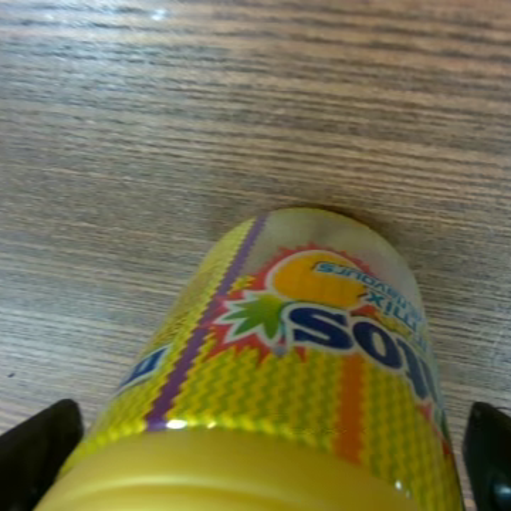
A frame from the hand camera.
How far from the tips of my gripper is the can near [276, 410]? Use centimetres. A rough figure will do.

The fingertips are 4 cm from the can near [276, 410].

